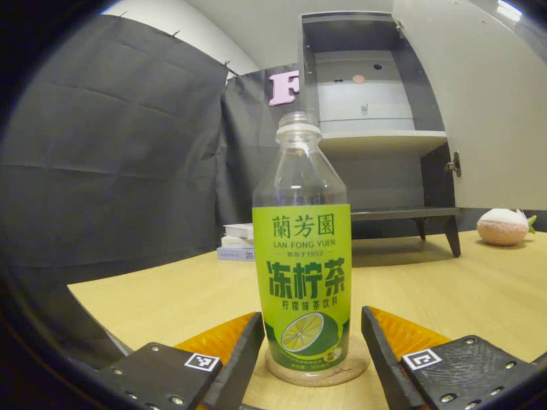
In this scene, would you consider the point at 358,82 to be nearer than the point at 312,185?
No

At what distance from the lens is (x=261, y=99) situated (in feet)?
4.26

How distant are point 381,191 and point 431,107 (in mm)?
373

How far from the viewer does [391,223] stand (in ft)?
2.42

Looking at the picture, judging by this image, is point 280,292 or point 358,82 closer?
point 280,292

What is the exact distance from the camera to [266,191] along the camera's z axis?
125mm

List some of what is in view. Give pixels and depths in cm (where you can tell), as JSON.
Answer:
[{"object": "bottle", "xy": [302, 259], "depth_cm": 10.8}, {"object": "coaster", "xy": [317, 378]}]

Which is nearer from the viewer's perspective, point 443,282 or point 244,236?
point 443,282

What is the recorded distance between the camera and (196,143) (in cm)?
115.0

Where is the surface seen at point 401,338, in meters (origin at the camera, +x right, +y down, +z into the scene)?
(0.069, 0.089, 0.083)

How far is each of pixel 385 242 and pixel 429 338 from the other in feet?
2.10

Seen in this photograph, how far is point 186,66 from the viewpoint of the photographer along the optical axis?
0.90 meters

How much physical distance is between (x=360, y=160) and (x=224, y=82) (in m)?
1.35

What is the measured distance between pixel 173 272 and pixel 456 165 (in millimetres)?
728

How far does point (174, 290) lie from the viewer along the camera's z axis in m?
0.36

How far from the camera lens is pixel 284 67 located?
1.28m

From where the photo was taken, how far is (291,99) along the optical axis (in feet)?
4.11

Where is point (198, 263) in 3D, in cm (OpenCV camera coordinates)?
(-22.1, 18.9, 57.2)
